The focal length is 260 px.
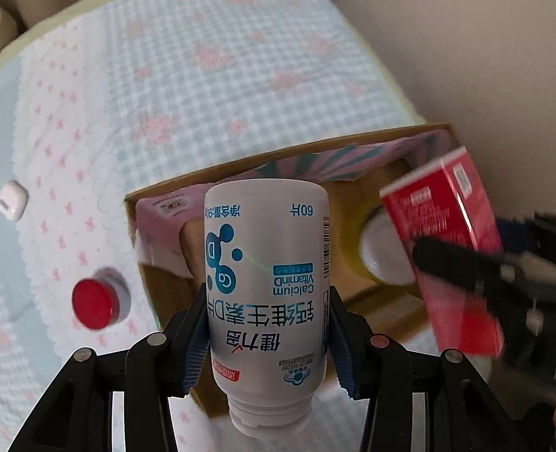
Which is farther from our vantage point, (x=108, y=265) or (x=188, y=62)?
(x=188, y=62)

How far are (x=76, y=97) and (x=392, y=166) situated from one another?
1.535 ft

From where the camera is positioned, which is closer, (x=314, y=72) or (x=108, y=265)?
(x=108, y=265)

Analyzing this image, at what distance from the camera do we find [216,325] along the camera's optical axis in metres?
0.09

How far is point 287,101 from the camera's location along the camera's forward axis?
1.086ft

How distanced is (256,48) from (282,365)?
416 mm

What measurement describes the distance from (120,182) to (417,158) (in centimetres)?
36.6

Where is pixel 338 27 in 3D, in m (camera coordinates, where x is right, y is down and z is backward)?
(0.110, -0.344, -0.347)

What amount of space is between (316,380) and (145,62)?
435mm

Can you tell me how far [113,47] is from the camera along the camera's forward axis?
0.959 ft

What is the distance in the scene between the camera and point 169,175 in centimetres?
28.5

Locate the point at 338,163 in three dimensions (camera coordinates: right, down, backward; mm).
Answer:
(56, -58, -233)

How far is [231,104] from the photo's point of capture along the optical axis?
0.31 meters

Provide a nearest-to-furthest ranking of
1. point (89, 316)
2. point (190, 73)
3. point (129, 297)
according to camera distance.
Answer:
point (89, 316), point (129, 297), point (190, 73)

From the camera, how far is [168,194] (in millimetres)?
180

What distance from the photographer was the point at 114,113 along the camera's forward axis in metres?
0.28

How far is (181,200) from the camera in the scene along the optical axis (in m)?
0.20

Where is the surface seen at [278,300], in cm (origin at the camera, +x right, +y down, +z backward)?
(0.0, 2.5, -8.6)

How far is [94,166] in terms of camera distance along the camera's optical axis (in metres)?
0.27

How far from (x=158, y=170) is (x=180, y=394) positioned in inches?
10.80

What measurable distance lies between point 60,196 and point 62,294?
0.419 ft

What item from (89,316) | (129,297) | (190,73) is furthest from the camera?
(190,73)

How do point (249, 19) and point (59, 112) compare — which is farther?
point (249, 19)
